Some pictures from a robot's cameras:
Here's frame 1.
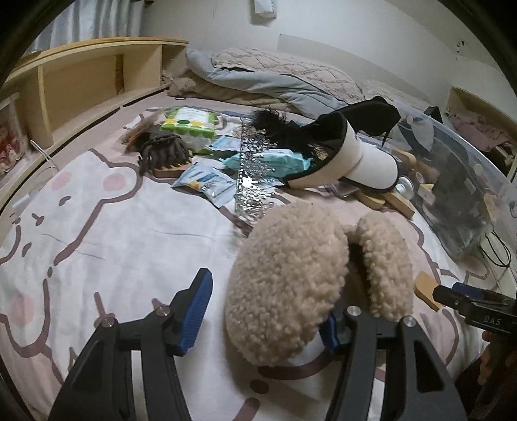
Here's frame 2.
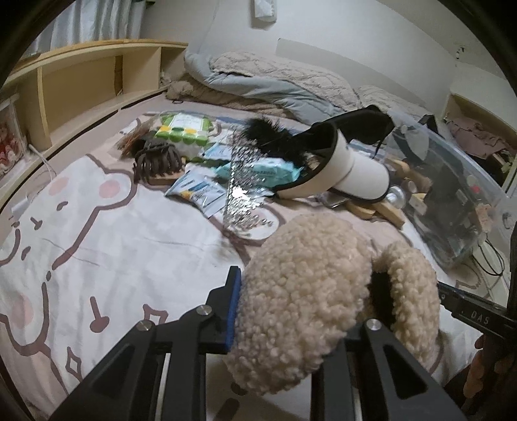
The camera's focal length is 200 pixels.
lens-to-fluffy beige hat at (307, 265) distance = 78 mm
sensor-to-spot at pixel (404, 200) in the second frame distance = 341 mm
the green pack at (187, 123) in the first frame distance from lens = 329 mm
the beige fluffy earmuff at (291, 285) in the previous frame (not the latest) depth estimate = 84 mm
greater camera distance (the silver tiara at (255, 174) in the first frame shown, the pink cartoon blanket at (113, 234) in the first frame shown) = the silver tiara
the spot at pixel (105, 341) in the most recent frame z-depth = 112 mm
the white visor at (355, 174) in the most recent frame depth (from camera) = 305 mm
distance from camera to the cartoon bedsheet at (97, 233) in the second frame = 191 mm
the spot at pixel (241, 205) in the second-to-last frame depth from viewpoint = 256 mm
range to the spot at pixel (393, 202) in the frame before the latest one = 310 mm
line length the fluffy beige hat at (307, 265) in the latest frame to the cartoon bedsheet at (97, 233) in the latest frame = 249 mm
